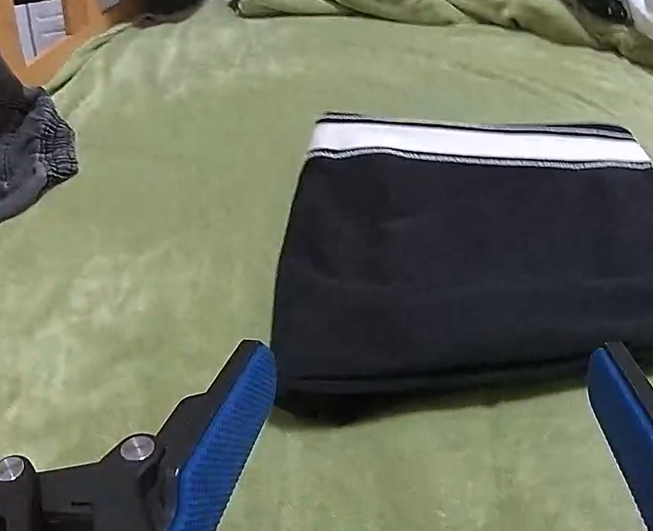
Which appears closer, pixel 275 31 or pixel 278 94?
pixel 278 94

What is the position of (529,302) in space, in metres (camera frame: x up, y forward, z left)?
(-0.026, 0.300, -0.131)

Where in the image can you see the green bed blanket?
(121, 303)

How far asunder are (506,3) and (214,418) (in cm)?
91.4

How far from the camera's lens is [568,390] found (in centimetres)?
29.3

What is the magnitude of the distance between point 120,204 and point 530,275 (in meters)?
0.380

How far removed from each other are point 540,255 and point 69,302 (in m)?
0.370

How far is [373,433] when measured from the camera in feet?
0.937

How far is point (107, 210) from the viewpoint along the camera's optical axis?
45.4cm

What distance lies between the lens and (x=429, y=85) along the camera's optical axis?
62.8cm

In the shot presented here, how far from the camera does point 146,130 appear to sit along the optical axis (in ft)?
1.851

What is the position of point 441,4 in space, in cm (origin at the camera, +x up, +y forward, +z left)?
(48.7, 80.8, -19.9)

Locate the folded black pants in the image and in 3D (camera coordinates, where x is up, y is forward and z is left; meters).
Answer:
(496,271), at (-0.005, 0.324, -0.116)

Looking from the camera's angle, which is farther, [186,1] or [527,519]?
[186,1]

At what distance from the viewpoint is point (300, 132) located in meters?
0.543

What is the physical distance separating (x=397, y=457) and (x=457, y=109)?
45.0cm

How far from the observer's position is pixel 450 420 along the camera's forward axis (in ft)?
0.943

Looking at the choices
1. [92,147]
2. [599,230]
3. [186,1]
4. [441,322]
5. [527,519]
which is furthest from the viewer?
[186,1]

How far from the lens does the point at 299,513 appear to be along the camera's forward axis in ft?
0.828
